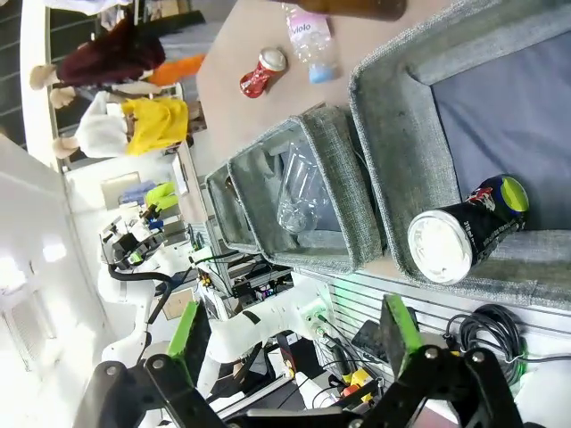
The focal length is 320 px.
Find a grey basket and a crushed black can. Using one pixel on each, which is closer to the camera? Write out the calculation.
Grey basket: at (256, 183), depth ≈ 64.4 cm
Crushed black can: at (452, 238), depth ≈ 19.0 cm
Compare the depths: 19.0 < 64.4
Closer to the camera: crushed black can
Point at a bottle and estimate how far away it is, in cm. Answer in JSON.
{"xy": [308, 28], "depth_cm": 38.0}
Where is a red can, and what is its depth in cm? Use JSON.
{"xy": [272, 62], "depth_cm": 50.4}
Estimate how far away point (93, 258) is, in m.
4.68
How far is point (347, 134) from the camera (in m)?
0.39
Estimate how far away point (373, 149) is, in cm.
30.4
